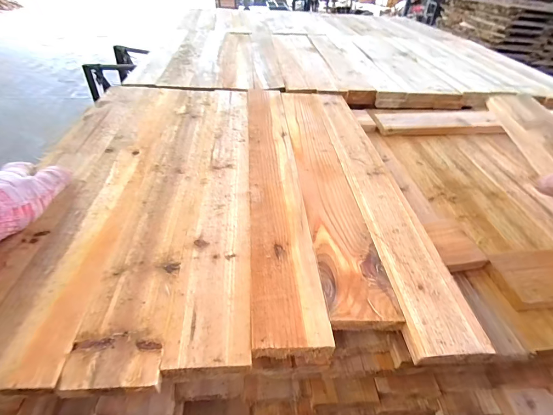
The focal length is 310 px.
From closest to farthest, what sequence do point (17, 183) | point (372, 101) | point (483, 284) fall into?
point (17, 183) < point (483, 284) < point (372, 101)

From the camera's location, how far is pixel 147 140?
1.384 ft

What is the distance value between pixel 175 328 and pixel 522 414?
0.344 metres

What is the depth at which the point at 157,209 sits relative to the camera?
0.324 metres

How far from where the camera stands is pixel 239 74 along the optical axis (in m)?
0.655

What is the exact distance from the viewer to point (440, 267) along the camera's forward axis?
0.293m

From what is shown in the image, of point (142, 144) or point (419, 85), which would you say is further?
point (419, 85)

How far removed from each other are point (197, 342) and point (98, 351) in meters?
0.066

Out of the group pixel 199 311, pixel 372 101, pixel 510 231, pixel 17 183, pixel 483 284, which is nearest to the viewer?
pixel 199 311

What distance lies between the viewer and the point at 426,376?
0.301 m

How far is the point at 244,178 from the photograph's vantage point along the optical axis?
0.377 m

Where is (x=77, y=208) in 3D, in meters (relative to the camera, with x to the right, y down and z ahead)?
(-0.204, 0.001, 0.314)

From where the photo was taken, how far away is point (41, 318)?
0.226m

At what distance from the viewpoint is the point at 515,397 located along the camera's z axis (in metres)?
0.313

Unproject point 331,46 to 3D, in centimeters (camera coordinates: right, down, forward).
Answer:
(15.5, -45.2, 86.7)

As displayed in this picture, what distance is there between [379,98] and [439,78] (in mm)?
188

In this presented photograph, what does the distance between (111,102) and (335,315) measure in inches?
18.85

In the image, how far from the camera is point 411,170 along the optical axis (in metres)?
0.476

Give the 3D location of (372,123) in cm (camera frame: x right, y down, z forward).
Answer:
(17.7, -15.4, 56.7)

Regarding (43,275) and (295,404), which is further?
(295,404)

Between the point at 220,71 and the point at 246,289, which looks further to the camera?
the point at 220,71

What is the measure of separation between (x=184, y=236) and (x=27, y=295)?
4.98 inches

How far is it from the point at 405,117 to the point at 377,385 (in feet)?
1.532
